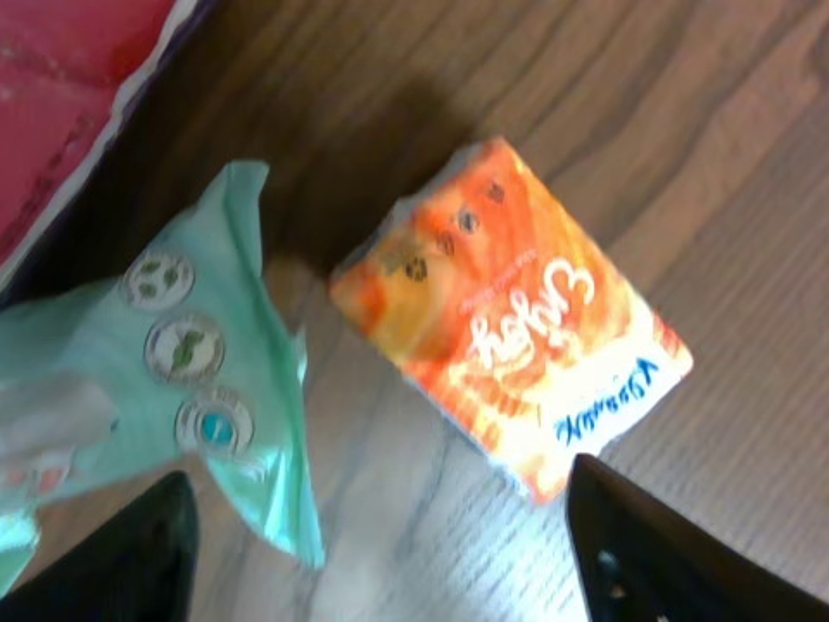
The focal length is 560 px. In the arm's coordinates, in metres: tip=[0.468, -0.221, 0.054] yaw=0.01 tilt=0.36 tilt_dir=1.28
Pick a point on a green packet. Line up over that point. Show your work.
Green packet: at (40, 399)
Spot straight below the gripper: (344, 416)
Error right in the picture: about -0.060 m
Error up in the picture: about 0.016 m
Picture right, in the arm's axes = (cos(yaw), sin(yaw)) = (cos(0.01), sin(0.01)) = (1.000, 0.010)
Picture up, in the arm's axes = (-sin(yaw), cos(yaw)) = (-0.010, 1.000)
Move = error right * picture right + error up * picture up = -0.060 * (1.000, 0.010) + 0.016 * (-0.010, 1.000) = (-0.060, 0.015) m
Target = tip + move = (0.468, -0.221) + (-0.060, 0.015) = (0.408, -0.206) m
Length of the move = sqrt((-0.060)^2 + 0.015^2) = 0.062 m
Lined up already (within 0.02 m)? 0.062 >= 0.02, so no
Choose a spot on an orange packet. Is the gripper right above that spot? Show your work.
Orange packet: at (482, 291)
Spot straight below the gripper: (344, 416)
Error right in the picture: about 0.028 m
Error up in the picture: about 0.036 m
Picture right, in the arm's axes = (cos(yaw), sin(yaw)) = (cos(0.01), sin(0.01)) = (1.000, 0.010)
Picture up, in the arm's axes = (-sin(yaw), cos(yaw)) = (-0.010, 1.000)
Move = error right * picture right + error up * picture up = 0.028 * (1.000, 0.010) + 0.036 * (-0.010, 1.000) = (0.028, 0.036) m
Target = tip + move = (0.468, -0.221) + (0.028, 0.036) = (0.496, -0.185) m
Length of the move = sqrt(0.028^2 + 0.036^2) = 0.046 m
Lined up (within 0.02 m)? 0.046 >= 0.02, so no
